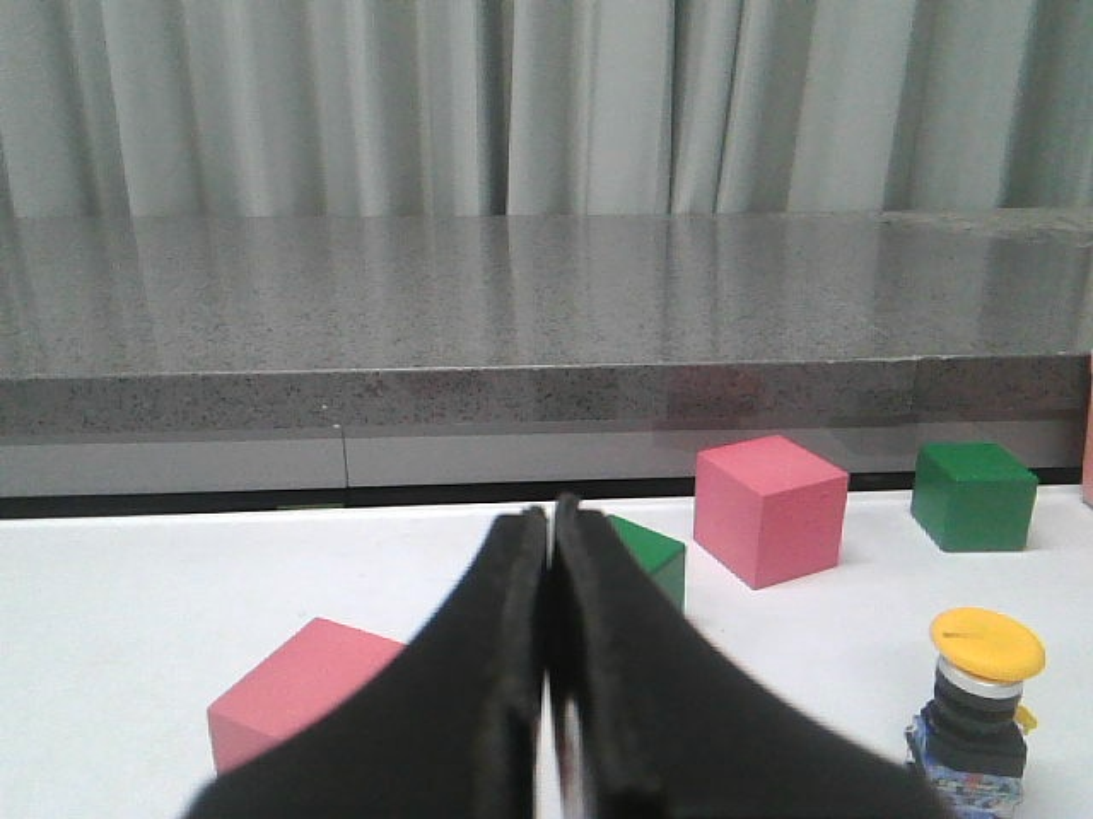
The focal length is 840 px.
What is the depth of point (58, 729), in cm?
36.8
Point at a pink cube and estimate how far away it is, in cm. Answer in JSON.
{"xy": [769, 495], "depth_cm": 44.5}
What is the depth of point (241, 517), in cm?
53.8
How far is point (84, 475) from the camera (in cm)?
53.4
